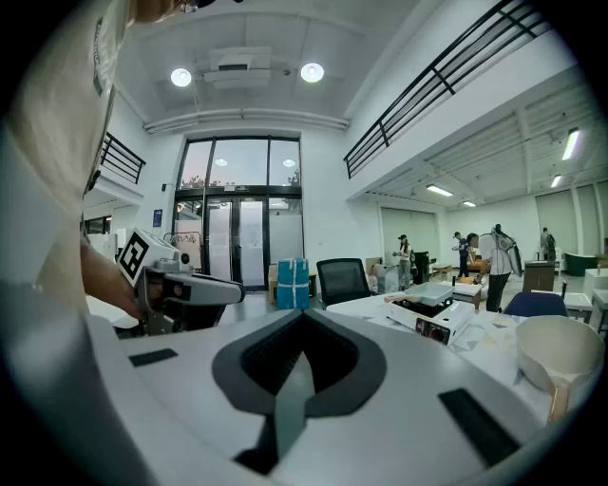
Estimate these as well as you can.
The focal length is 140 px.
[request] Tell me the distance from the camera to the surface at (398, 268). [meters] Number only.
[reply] 3.33
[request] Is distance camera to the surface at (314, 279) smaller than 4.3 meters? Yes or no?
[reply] Yes
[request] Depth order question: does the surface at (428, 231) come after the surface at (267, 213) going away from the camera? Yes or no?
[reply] Yes
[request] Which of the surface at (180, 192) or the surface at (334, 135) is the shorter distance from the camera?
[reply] surface at (180, 192)
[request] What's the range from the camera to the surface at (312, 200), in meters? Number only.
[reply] 3.63
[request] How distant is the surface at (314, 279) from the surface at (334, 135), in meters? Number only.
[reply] 4.27
